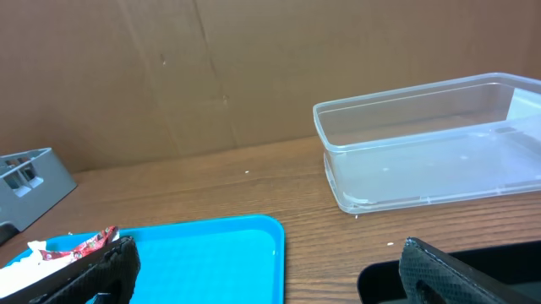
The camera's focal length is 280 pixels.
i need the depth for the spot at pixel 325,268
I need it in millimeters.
306 mm
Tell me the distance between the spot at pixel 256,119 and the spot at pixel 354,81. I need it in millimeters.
226 mm
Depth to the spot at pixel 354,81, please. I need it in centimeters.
57.0 cm
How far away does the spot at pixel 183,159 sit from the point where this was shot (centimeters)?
67.1 cm
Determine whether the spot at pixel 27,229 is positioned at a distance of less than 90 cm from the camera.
Yes
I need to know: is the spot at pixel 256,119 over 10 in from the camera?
Yes
